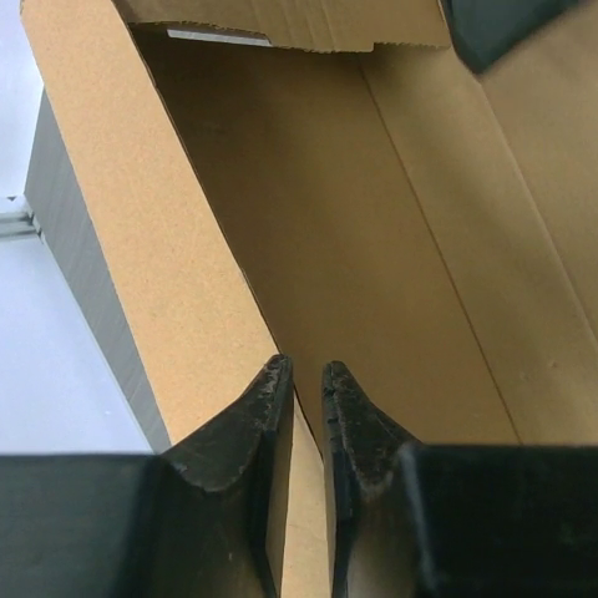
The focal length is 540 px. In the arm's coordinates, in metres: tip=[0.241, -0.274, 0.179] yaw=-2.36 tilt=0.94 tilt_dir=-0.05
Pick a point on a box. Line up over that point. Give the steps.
Box: pixel (536, 236)
Where the gripper would land: (534, 282)
Offset right in the image ≈ -0.001 m
Offset up in the image ≈ 0.023 m
Image right, in the arm's axes = (cos(yaw), sin(yaw)) = (cos(-2.36), sin(-2.36)) = (-0.710, -0.704)
Image up, in the arm's axes = (-sin(yaw), cos(yaw)) = (0.704, -0.710)
Move = offset right × image right + offset up × image up = -0.001 × (-0.710, -0.704) + 0.023 × (0.704, -0.710) = (0.017, -0.016) m
Goal = tip + move = (0.241, -0.274) + (0.017, -0.016) = (0.258, -0.290) m
Length of the move = √(0.017² + (-0.016)²) = 0.023 m
Lined up before the move (within 0.02 m)? 0.023 ≥ 0.02, so no
